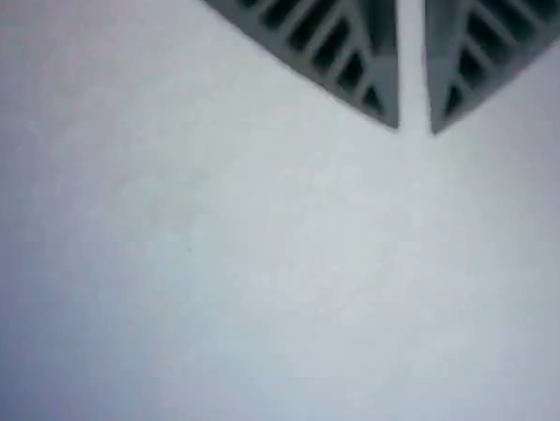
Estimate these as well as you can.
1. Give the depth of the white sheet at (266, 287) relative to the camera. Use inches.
8.6in
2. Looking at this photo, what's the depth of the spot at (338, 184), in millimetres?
235mm
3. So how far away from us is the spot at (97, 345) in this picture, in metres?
0.211m
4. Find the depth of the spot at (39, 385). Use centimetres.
20.6cm
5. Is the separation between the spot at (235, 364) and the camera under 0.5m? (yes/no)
Yes
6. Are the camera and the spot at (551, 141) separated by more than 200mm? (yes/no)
Yes
